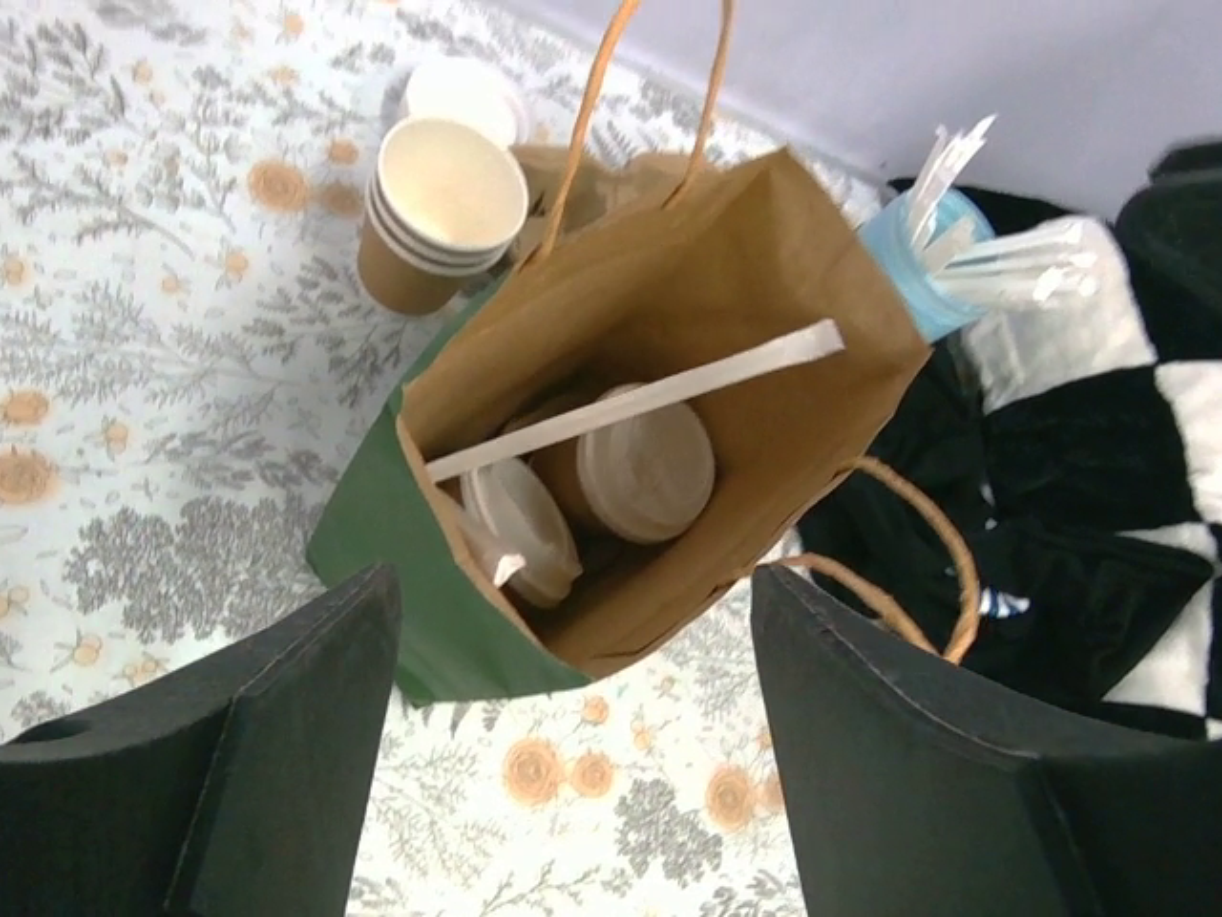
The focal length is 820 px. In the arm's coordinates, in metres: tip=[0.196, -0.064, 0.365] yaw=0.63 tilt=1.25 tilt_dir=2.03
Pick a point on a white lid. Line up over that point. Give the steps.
White lid: pixel (646, 463)
Where the gripper would land: (294, 692)
Gap right in the picture ≈ 0.152 m
Gap up in the picture ≈ 0.117 m
Picture right, in the arm's axes = (cos(yaw), sin(yaw)) = (cos(0.63), sin(0.63)) = (0.808, 0.589)
Picture up, in the arm's axes = (-sin(yaw), cos(yaw)) = (-0.589, 0.808)
Move = gap right × picture right + gap up × picture up = 0.152 × (0.808, 0.589) + 0.117 × (-0.589, 0.808) = (0.054, 0.184) m
New position = tip + move = (0.196, -0.064) + (0.054, 0.184) = (0.250, 0.120) m
Length of the move = √(0.054² + 0.184²) = 0.192 m
Lined up already (within 0.02 m)? 0.192 ≥ 0.02, so no
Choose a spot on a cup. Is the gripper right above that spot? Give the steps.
Cup: pixel (443, 201)
Where the gripper would land: (294, 692)
Gap right in the picture ≈ 0.034 m
Gap up in the picture ≈ 0.257 m
Picture right, in the arm's axes = (cos(yaw), sin(yaw)) = (cos(0.63), sin(0.63)) = (0.808, 0.589)
Picture up, in the arm's axes = (-sin(yaw), cos(yaw)) = (-0.589, 0.808)
Move = gap right × picture right + gap up × picture up = 0.034 × (0.808, 0.589) + 0.257 × (-0.589, 0.808) = (-0.124, 0.228) m
New position = tip + move = (0.196, -0.064) + (-0.124, 0.228) = (0.072, 0.164) m
Length of the move = √((-0.124)² + 0.228²) = 0.260 m
Lined up (within 0.02 m)? 0.260 ≥ 0.02, so no
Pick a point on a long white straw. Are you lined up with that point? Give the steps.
Long white straw: pixel (816, 342)
Where the gripper would land: (294, 692)
Gap right in the picture ≈ 0.156 m
Gap up in the picture ≈ 0.129 m
Picture right, in the arm's axes = (cos(yaw), sin(yaw)) = (cos(0.63), sin(0.63)) = (0.808, 0.589)
Picture up, in the arm's axes = (-sin(yaw), cos(yaw)) = (-0.589, 0.808)
Move = gap right × picture right + gap up × picture up = 0.156 × (0.808, 0.589) + 0.129 × (-0.589, 0.808) = (0.050, 0.196) m
New position = tip + move = (0.196, -0.064) + (0.050, 0.196) = (0.246, 0.132) m
Length of the move = √(0.050² + 0.196²) = 0.202 m
Lined up (within 0.02 m)? 0.202 ≥ 0.02, so no
